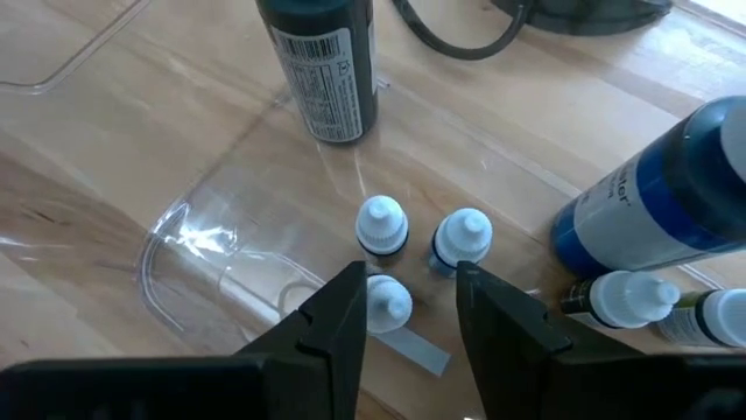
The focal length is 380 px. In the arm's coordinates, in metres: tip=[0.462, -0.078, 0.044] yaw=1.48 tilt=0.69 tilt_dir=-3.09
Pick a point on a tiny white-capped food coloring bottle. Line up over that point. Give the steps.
Tiny white-capped food coloring bottle: pixel (388, 301)
Where the gripper would land: (417, 293)
Offset right in the picture ≈ -0.010 m
Offset up in the picture ≈ -0.006 m
Picture right, in the arm's axes = (cos(yaw), sin(yaw)) = (cos(1.48), sin(1.48)) = (0.091, 0.996)
Picture up, in the arm's axes = (-sin(yaw), cos(yaw)) = (-0.996, 0.091)
Move = offset right × picture right + offset up × picture up = -0.010 × (0.091, 0.996) + (-0.006) × (-0.996, 0.091) = (0.005, -0.011) m
New position = tip + move = (0.462, -0.078) + (0.005, -0.011) = (0.467, -0.089) m
Length of the move = √(0.005² + (-0.011)²) = 0.012 m
Lined up to begin with (within 0.02 m)? 0.012 < 0.02, so yes
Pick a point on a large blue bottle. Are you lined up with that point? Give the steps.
Large blue bottle: pixel (653, 210)
Where the gripper would land: (417, 293)
Offset right in the picture ≈ 0.063 m
Offset up in the picture ≈ 0.015 m
Picture right, in the arm's axes = (cos(yaw), sin(yaw)) = (cos(1.48), sin(1.48)) = (0.091, 0.996)
Picture up, in the arm's axes = (-sin(yaw), cos(yaw)) = (-0.996, 0.091)
Move = offset right × picture right + offset up × picture up = 0.063 × (0.091, 0.996) + 0.015 × (-0.996, 0.091) = (-0.009, 0.064) m
New position = tip + move = (0.462, -0.078) + (-0.009, 0.064) = (0.453, -0.014) m
Length of the move = √((-0.009)² + 0.064²) = 0.065 m
Lined up (within 0.02 m)? 0.065 ≥ 0.02, so no
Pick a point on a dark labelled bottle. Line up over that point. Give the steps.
Dark labelled bottle: pixel (321, 70)
Where the gripper would land: (417, 293)
Offset right in the picture ≈ -0.029 m
Offset up in the picture ≈ 0.066 m
Picture right, in the arm's axes = (cos(yaw), sin(yaw)) = (cos(1.48), sin(1.48)) = (0.091, 0.996)
Picture up, in the arm's axes = (-sin(yaw), cos(yaw)) = (-0.996, 0.091)
Move = offset right × picture right + offset up × picture up = -0.029 × (0.091, 0.996) + 0.066 × (-0.996, 0.091) = (-0.068, -0.023) m
New position = tip + move = (0.462, -0.078) + (-0.068, -0.023) = (0.394, -0.101) m
Length of the move = √((-0.068)² + (-0.023)²) = 0.072 m
Lined up to begin with (within 0.02 m)? 0.072 ≥ 0.02, so no
